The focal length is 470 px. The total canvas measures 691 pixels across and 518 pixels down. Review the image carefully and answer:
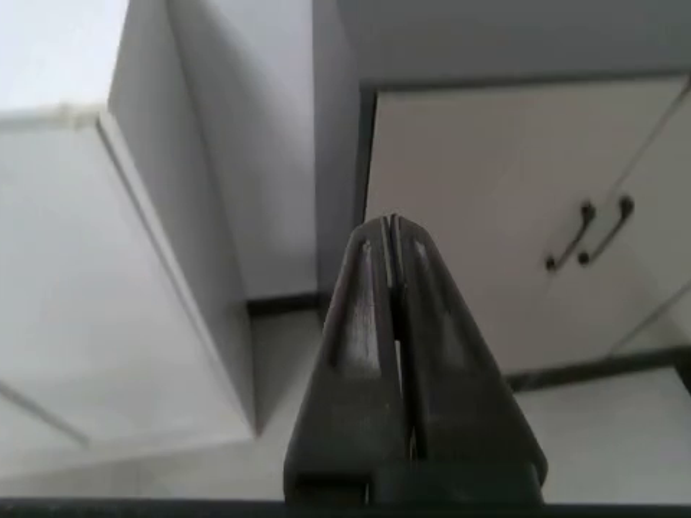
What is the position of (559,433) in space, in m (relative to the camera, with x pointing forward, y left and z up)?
(1.111, -0.511, -0.419)

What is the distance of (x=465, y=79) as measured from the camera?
44.1cm

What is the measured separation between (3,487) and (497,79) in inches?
44.80

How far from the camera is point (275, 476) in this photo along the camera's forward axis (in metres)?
0.984

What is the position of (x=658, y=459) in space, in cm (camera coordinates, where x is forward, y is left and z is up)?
(110.0, -74.8, -48.1)

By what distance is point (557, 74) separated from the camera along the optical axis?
467 mm

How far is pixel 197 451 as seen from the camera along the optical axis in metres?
1.014

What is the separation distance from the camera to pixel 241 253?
106.6 centimetres

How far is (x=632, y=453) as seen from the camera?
3.615ft

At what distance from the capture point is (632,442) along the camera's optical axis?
1116 millimetres

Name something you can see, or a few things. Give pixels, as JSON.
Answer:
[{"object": "black cabinet", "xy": [531, 216]}]

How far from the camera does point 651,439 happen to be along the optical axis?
3.684 feet
